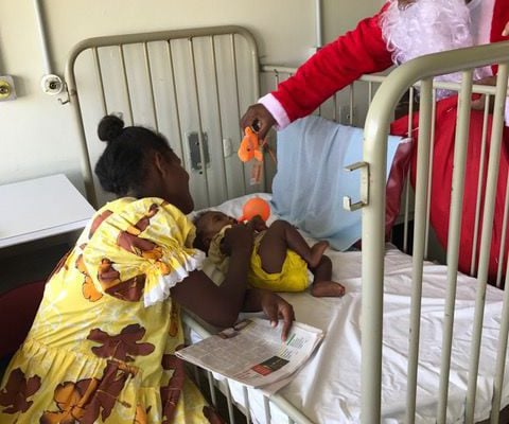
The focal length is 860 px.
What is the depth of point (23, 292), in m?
2.34
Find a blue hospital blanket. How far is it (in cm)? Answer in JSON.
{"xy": [321, 178], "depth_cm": 288.9}
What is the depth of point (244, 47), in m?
3.16
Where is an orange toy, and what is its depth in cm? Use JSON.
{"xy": [250, 146], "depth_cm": 276.7}
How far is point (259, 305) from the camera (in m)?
2.37
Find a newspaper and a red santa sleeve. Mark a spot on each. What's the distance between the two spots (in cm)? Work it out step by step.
Newspaper: pixel (255, 352), depth ≈ 221.6 cm
Red santa sleeve: pixel (331, 71), depth ≈ 276.4 cm
Offset across the image ≈ 84.7 cm
Depth offset = 276.4 − 221.6 = 54.8 cm
Distance = √(offset across the image² + depth offset²) = √(84.7² + 54.8²) = 100.9 cm
